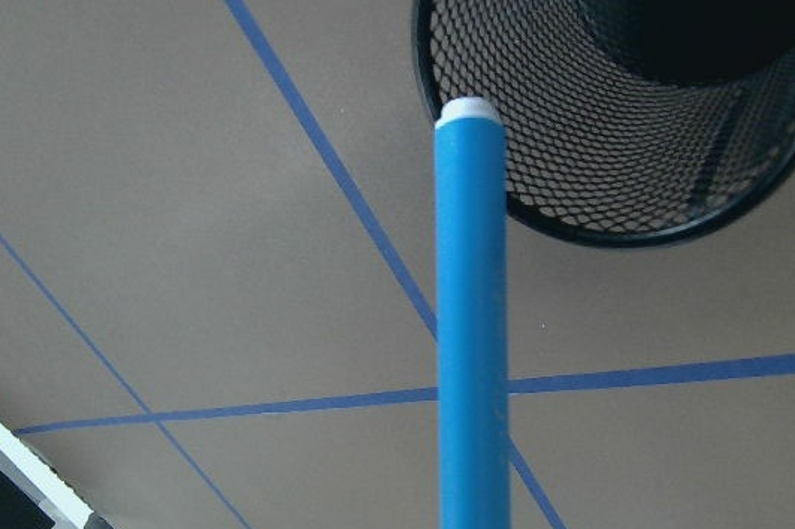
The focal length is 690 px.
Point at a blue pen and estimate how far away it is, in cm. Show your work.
Position in the image: (472, 368)
Opposite edges: (438, 389), (507, 388)
Apparent size = √((507 - 438)² + (389 - 388)²) = 69 px
Actual size ≈ 1.4 cm
Distance from the camera = focal length · actual size / apparent size = 690 · 1.4 / 69 = 14.0 cm
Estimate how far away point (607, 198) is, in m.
0.191
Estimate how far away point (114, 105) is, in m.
0.406
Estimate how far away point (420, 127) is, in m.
0.306
